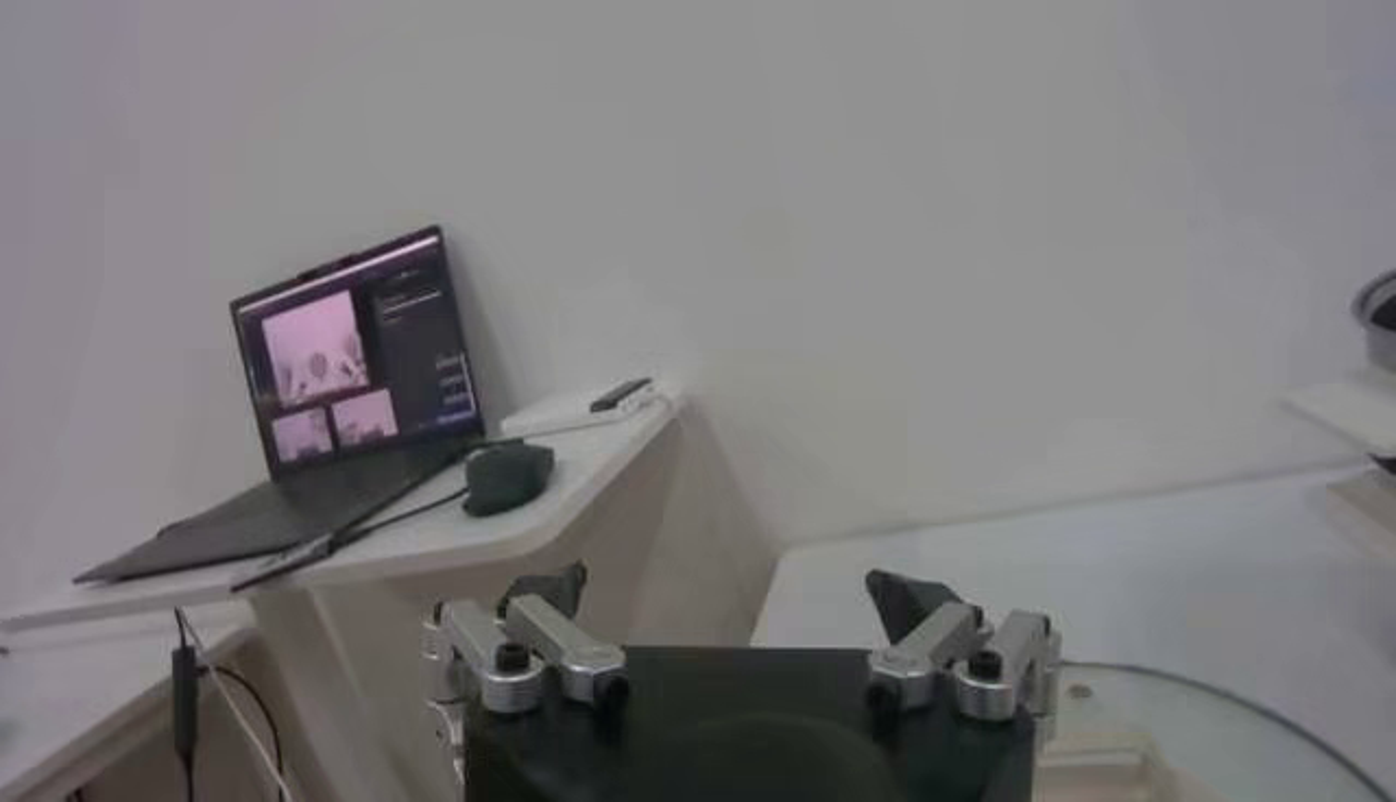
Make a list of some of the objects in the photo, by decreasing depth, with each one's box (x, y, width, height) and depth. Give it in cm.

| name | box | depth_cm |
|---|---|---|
| small black device | [170, 643, 28, 139] | 91.6 |
| black laptop | [74, 227, 410, 355] | 87.3 |
| small black device | [462, 440, 92, 77] | 54.4 |

